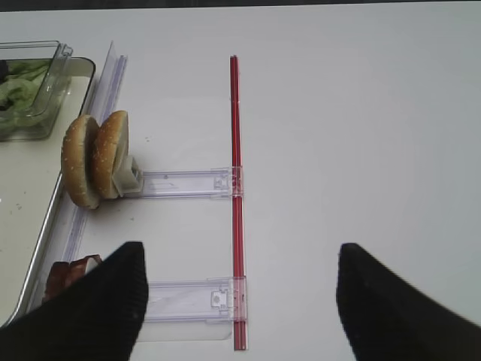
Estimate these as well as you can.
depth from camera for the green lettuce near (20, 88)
Around 461 millimeters.
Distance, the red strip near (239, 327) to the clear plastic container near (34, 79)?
Close to 399 millimeters.
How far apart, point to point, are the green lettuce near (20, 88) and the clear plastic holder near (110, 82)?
I'd say 107 millimeters.
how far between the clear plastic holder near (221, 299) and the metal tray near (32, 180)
Around 251 millimeters.
